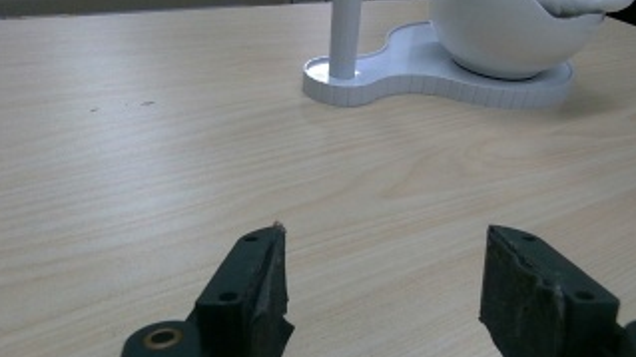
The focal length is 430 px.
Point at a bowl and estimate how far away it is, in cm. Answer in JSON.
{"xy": [505, 38], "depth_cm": 30.1}
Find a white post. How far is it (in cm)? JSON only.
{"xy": [339, 48], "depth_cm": 30.3}
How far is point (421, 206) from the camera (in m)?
0.23
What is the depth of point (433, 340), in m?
0.17
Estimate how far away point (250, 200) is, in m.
0.22
